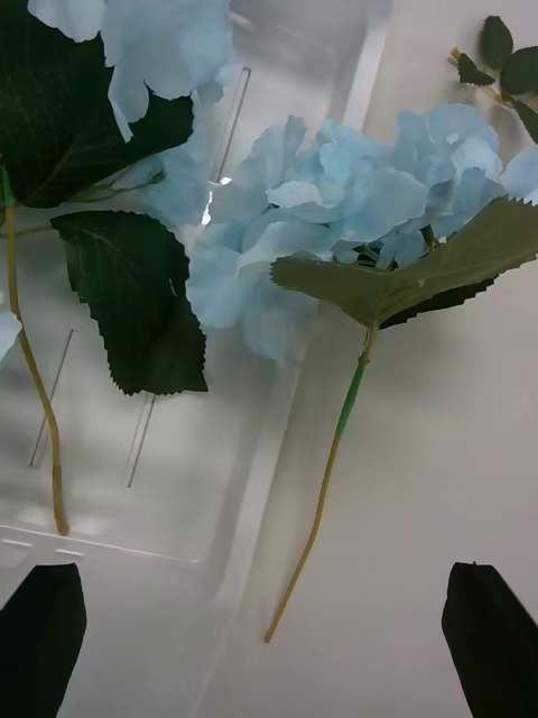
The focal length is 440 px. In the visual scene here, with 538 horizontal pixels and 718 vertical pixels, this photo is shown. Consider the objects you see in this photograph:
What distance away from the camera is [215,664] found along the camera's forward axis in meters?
0.25

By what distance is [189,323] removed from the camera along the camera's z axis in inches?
9.23

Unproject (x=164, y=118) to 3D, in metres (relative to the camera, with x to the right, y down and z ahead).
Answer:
(-0.047, -0.110, 0.199)

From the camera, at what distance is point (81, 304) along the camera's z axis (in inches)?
9.39

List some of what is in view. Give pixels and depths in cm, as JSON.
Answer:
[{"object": "hydrangea stem", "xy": [324, 494], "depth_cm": 27.0}]

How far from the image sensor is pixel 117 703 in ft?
0.79

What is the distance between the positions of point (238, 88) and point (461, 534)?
0.32 meters

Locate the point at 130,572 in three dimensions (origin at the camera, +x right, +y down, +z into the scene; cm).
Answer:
(-7.5, 11.9, 24.2)

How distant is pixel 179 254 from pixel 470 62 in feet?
0.76

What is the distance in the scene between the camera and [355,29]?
0.827ft

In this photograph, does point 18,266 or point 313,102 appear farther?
point 313,102

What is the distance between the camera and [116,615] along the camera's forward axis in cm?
24.2

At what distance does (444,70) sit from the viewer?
303 mm

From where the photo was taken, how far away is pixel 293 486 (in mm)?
267

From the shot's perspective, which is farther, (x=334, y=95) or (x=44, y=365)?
(x=334, y=95)

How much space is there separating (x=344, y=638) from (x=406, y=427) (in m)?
0.14

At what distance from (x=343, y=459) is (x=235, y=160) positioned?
192 mm

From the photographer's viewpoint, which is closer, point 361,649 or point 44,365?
point 44,365
